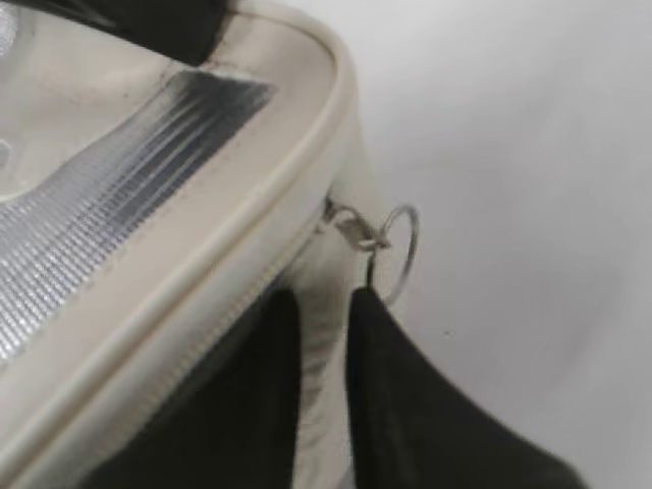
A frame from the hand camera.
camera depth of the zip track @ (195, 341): 8.7cm.
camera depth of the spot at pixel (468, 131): 18.8cm.
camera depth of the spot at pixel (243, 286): 9.4cm.
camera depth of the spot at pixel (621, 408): 13.7cm.
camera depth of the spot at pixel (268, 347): 9.0cm.
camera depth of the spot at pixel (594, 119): 17.6cm.
